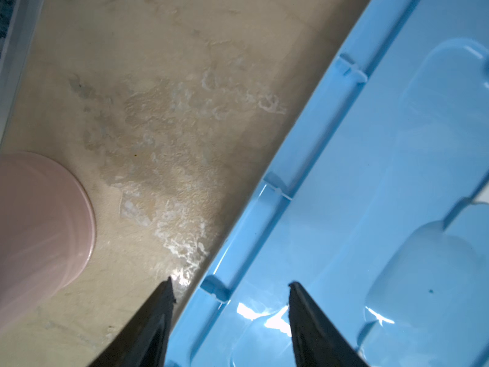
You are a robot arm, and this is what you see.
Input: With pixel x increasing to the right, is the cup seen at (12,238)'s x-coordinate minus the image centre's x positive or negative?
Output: negative
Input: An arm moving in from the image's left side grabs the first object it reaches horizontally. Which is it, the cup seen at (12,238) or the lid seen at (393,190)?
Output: the cup
